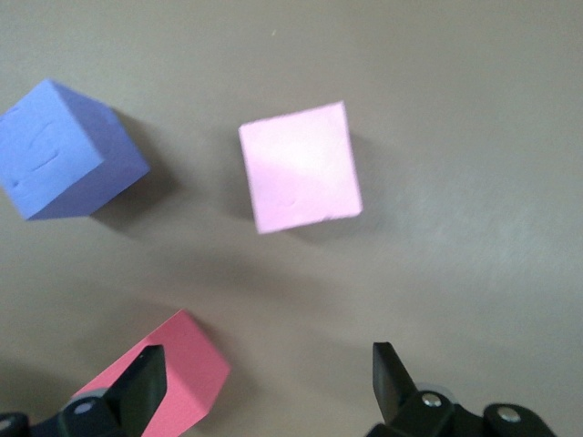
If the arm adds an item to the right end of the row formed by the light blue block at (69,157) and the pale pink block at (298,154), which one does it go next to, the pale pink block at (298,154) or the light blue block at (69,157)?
the pale pink block
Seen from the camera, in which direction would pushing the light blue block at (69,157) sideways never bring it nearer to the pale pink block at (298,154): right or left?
left
